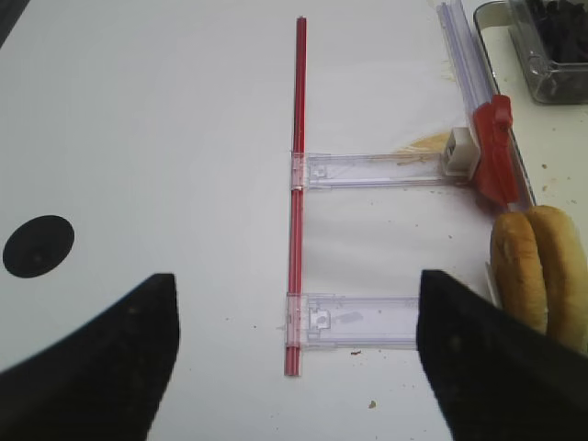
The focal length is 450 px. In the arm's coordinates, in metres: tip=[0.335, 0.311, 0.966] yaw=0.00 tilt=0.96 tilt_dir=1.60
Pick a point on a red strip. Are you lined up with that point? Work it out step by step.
Red strip: at (295, 270)
Going straight down, the gripper lands at: (307, 419)
Offset right in the picture ≈ -0.007 m
Offset up in the picture ≈ 0.106 m
Picture right, in the arm's axes = (cos(yaw), sin(yaw)) = (cos(0.00), sin(0.00)) = (1.000, 0.000)
Picture up, in the arm's axes = (-sin(yaw), cos(yaw)) = (0.000, 1.000)
Move = offset right × picture right + offset up × picture up = -0.007 × (1.000, 0.000) + 0.106 × (0.000, 1.000) = (-0.007, 0.106) m
Target = tip + move = (0.335, 0.311) + (-0.007, 0.106) = (0.328, 0.417) m
Length of the move = √((-0.007)² + 0.106²) = 0.106 m
Lined up (within 0.02 m)? 0.106 ≥ 0.02, so no
